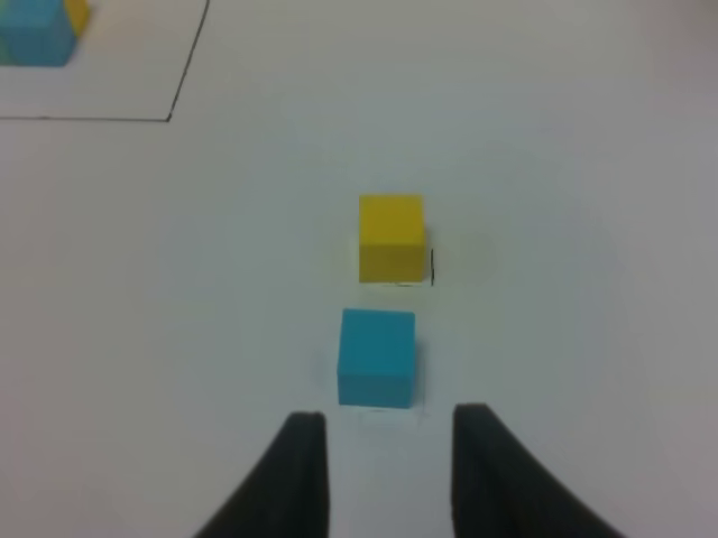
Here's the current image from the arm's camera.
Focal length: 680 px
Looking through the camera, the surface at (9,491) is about 35.5 cm away.
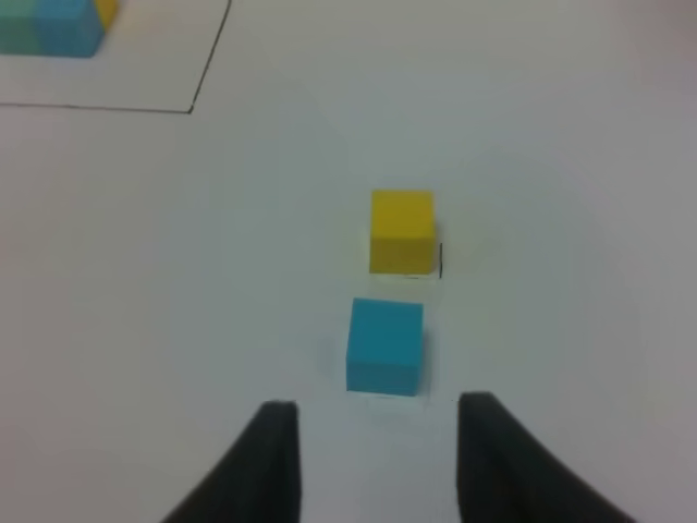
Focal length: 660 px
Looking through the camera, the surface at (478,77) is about 58.1 cm away.
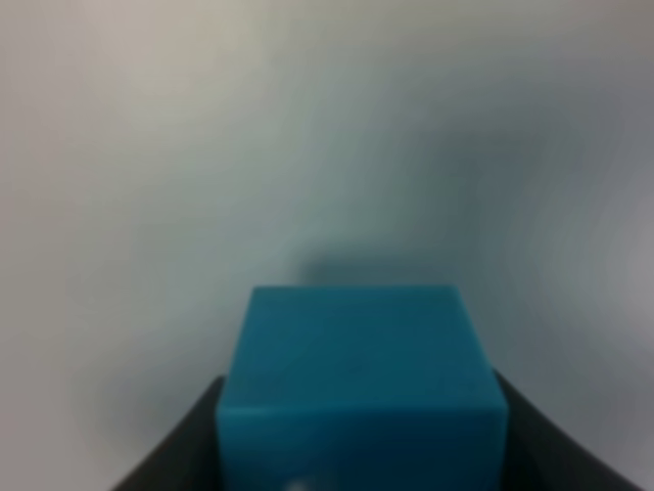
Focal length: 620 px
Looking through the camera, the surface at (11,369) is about 16.7 cm away.
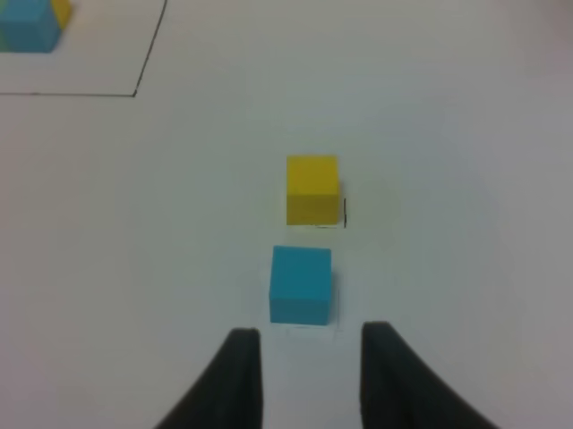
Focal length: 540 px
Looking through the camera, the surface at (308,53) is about 59.0 cm away.
